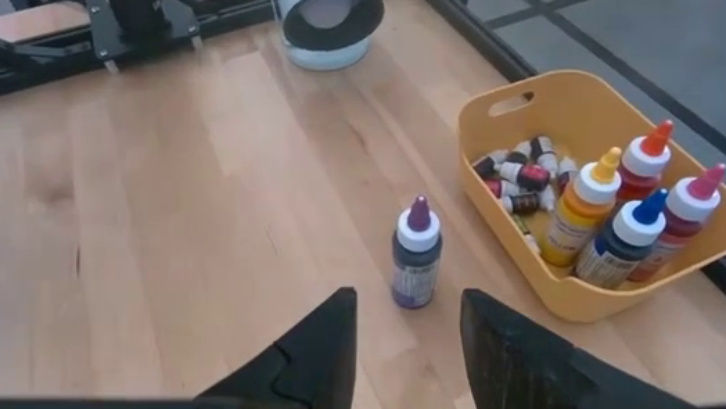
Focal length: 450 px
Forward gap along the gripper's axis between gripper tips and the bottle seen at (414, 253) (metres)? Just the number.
0.182
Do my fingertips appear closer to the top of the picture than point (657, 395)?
yes
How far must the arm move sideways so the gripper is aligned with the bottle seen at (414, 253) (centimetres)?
right by 1.9
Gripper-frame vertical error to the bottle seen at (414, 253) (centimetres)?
down by 5.9
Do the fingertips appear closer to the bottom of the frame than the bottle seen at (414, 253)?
yes
